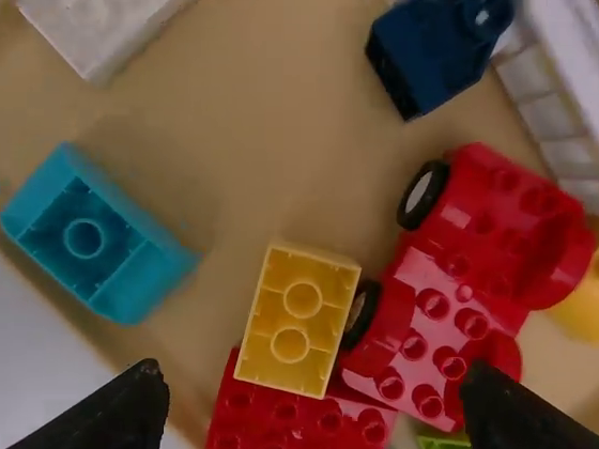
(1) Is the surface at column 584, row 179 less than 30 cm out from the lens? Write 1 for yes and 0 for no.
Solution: 1
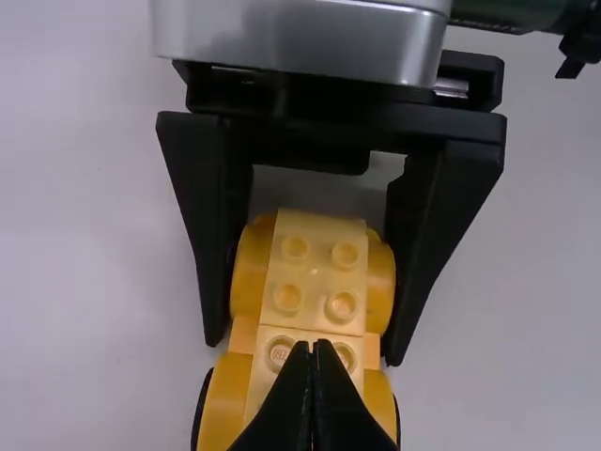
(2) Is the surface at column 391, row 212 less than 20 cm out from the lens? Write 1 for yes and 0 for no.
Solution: 1
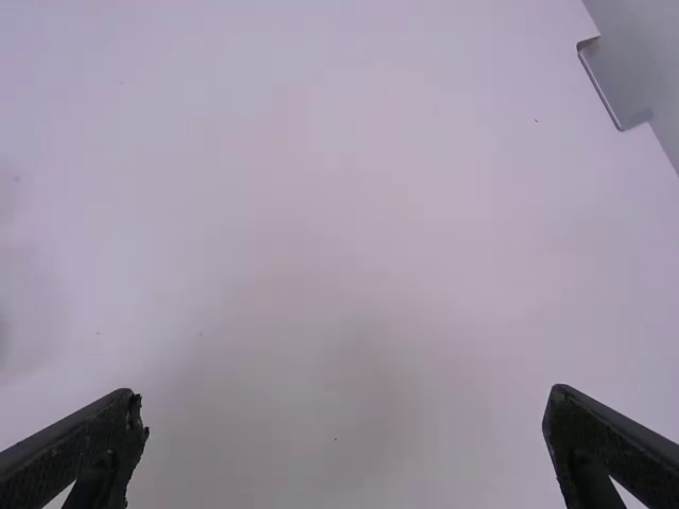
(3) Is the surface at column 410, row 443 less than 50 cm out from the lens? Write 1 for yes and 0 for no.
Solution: 1
